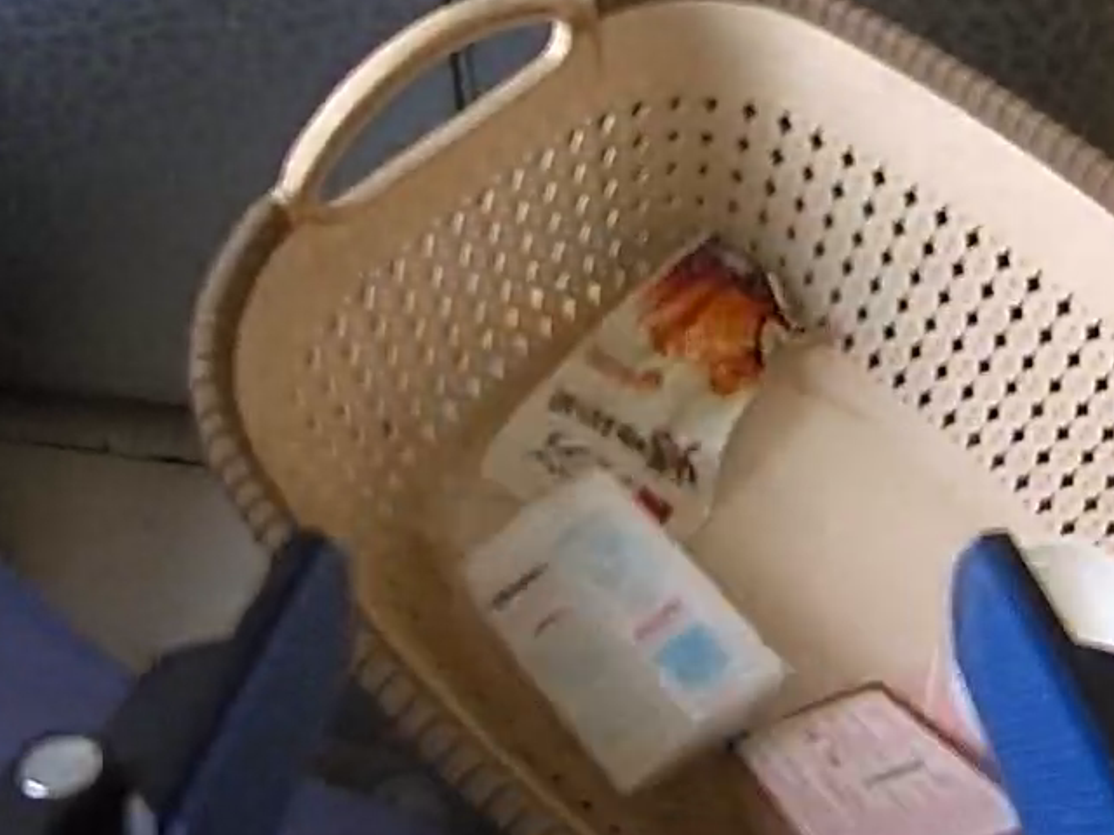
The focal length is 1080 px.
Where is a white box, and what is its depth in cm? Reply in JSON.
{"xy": [615, 641], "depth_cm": 31.8}
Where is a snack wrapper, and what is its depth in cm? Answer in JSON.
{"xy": [648, 366], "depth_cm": 39.2}
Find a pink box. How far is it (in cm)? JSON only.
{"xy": [885, 806], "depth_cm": 25.6}
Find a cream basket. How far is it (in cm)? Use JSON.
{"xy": [999, 275], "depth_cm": 33.4}
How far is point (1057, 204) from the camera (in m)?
0.300
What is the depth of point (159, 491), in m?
0.821
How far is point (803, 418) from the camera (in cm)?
39.8
